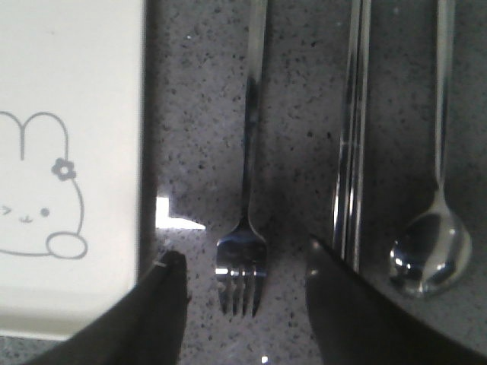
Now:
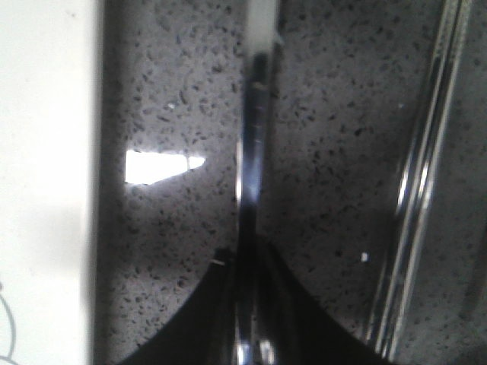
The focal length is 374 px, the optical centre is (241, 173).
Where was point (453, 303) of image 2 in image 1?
[398, 165]
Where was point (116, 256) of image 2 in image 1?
[155, 147]
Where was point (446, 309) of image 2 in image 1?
[393, 170]
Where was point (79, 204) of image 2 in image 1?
[130, 110]
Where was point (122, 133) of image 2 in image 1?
[157, 57]
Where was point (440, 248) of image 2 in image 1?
[382, 123]
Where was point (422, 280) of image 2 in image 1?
[372, 148]
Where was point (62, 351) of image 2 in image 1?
[117, 224]
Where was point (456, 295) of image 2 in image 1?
[399, 159]
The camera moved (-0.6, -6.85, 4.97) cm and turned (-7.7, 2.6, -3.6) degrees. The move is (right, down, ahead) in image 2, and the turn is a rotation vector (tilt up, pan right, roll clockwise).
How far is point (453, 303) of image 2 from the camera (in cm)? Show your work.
In image 1: (398, 165)
Lens distortion: small
With the camera's turn undone = (398, 165) rotated by (7.7, -2.6, 3.6) degrees = (382, 124)
Shift in y = 124 − 303 = -179 px
Pixels from centre = 124 − 173 = -49 px
Depth = (focal length × move down − pixels from centre × move ahead) / shift = (374 × (-6.85) − (-49) × 4.97) / (-179) = (-2561.9 − (-243.53)) / (-179) = -2318.37 / (-179) = 13.0 cm
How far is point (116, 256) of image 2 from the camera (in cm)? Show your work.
In image 1: (155, 147)
Lens distortion: small
With the camera's turn undone = (155, 147) rotated by (7.7, -2.6, 3.6) degrees = (138, 89)
Shift in y = 89 − 256 = -167 px
Pixels from centre = 89 − 173 = -84 px
Depth = (focal length × move down − pixels from centre × move ahead) / shift = (374 × (-6.85) − (-84) × 4.97) / (-167) = (-2561.9 − (-417.48)) / (-167) = -2144.42 / (-167) = 12.8 cm
